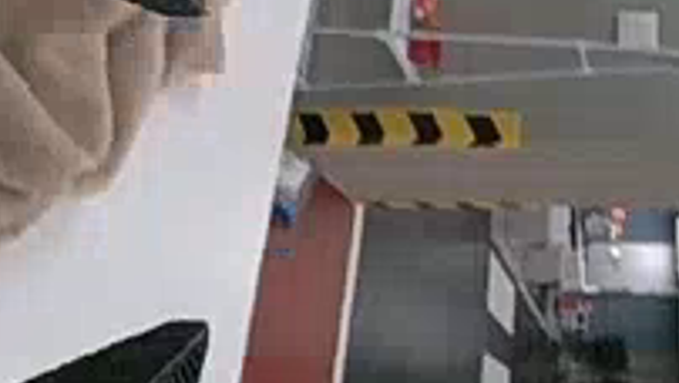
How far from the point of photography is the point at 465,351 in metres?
5.813

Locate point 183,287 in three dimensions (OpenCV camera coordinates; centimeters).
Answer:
(-10.3, 6.5, 53.0)

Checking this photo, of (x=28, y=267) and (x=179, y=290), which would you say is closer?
(x=28, y=267)

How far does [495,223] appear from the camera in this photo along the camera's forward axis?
22.643ft

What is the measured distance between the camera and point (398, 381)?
398.2cm

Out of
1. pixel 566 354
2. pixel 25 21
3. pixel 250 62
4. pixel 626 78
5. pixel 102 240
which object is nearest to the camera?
pixel 25 21

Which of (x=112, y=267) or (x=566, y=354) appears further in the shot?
(x=566, y=354)

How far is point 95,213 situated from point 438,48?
184.8 centimetres

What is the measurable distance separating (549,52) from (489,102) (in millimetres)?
256

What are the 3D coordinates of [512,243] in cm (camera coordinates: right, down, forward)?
(177.2, 53.4, 729.9)

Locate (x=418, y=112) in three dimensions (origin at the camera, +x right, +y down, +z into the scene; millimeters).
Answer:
(257, -252, 2321)

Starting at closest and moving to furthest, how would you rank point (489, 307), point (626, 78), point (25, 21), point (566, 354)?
point (25, 21)
point (626, 78)
point (489, 307)
point (566, 354)

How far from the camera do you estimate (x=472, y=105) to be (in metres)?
2.278

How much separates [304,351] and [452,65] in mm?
1199

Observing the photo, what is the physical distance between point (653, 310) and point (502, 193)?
13.310 metres

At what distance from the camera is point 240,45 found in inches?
23.25

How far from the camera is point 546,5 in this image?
7.576ft

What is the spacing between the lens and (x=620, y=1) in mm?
2225

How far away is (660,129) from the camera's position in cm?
205.0

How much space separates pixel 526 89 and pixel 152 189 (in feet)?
6.221

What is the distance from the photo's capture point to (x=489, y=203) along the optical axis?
288.8 centimetres

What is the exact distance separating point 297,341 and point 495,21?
1328mm

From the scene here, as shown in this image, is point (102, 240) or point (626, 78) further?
point (626, 78)
